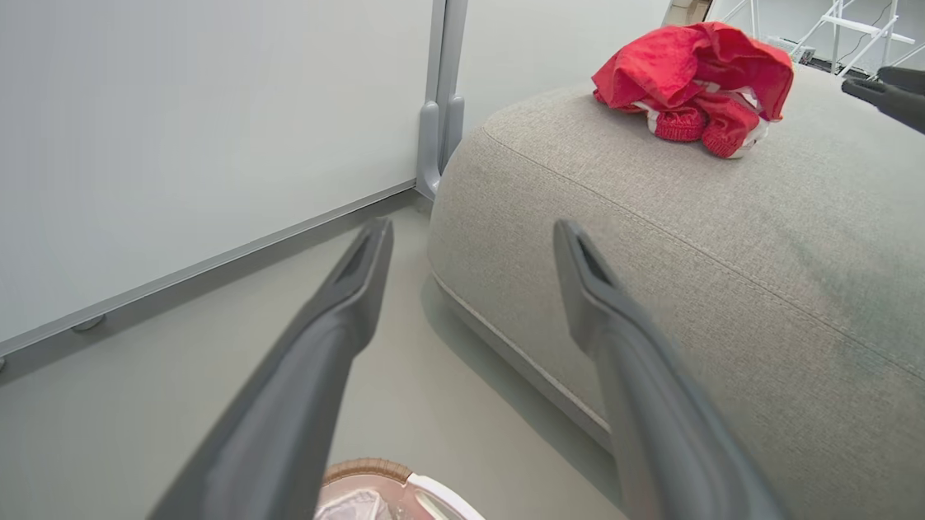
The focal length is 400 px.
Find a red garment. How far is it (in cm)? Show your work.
Location: (697, 87)
Endpoints: (613, 56), (782, 109)
Span in pixels = √((782 − 613)² + (109 − 56)²) = 177 px
Physical span ≈ 16.4 cm
Distance from the camera = focal length × physical span / span in pixels = 400 × 16.4 / 177 = 37.1 cm
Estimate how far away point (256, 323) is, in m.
0.58
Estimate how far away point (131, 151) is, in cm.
43.1
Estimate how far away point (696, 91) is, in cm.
38.9
